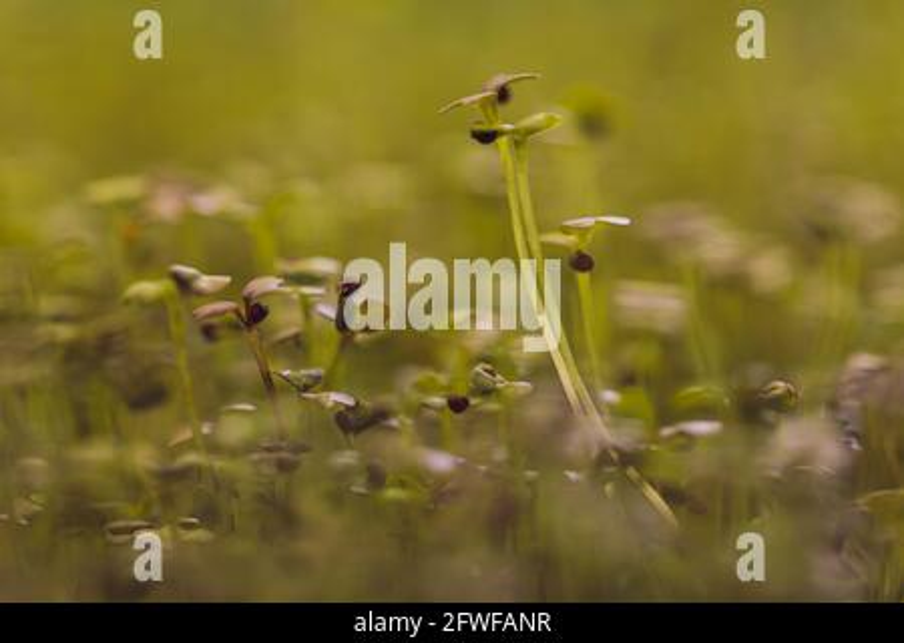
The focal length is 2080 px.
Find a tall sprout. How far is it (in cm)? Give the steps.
Position in the image: (533, 252)
Edge pixels: (489, 83), (669, 521)
Span in pixels = sqrt((669 - 489)^2 + (521 - 83)^2) = 474 px
Real span: about 5.2 cm
Depth = focal length * real span / span in pixels = 2080 * 5.2 / 474 = 22.8 cm
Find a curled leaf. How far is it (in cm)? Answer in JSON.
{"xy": [197, 280], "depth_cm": 22.6}
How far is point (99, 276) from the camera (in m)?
0.291
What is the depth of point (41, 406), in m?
0.253
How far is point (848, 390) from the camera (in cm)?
23.2
